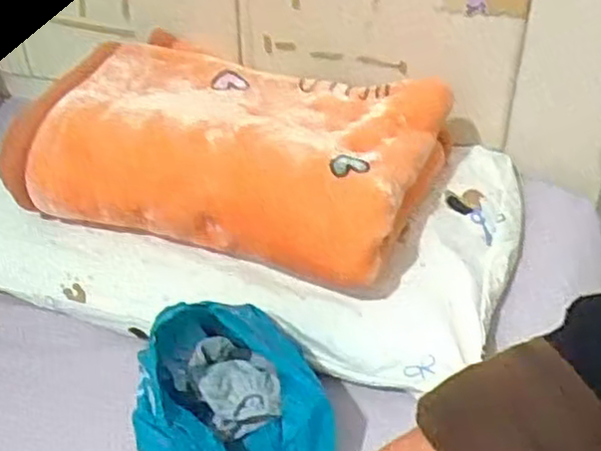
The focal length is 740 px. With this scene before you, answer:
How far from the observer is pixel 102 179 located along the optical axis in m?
0.795

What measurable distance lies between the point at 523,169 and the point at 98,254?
0.553m

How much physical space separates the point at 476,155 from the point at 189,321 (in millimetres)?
464

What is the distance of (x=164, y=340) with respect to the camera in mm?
686

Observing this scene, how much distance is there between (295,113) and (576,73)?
0.352 metres

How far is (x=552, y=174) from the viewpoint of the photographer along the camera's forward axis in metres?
0.995

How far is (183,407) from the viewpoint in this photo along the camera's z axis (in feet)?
2.384

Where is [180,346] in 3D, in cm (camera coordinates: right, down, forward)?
(-11.2, 11.4, 69.4)

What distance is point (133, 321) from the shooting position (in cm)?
85.3

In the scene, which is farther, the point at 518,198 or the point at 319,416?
the point at 518,198

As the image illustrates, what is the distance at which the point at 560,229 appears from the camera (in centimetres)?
104.2

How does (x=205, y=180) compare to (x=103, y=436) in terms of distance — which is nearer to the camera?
(x=205, y=180)

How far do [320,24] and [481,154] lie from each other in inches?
11.39

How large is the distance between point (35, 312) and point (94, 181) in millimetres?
190

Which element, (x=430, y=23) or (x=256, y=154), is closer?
(x=256, y=154)

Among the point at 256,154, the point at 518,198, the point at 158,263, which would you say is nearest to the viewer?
the point at 256,154

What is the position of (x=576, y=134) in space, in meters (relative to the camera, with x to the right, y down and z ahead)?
(0.357, -0.117, 0.959)

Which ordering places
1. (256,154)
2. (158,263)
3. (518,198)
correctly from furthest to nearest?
(518,198)
(158,263)
(256,154)

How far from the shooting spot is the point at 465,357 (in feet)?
2.558

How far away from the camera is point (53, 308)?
2.858ft

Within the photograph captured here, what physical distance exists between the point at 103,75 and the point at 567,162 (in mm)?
609

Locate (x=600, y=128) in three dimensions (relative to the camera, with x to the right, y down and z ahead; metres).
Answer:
(0.396, -0.128, 0.979)

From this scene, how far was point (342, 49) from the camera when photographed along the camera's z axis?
3.583ft
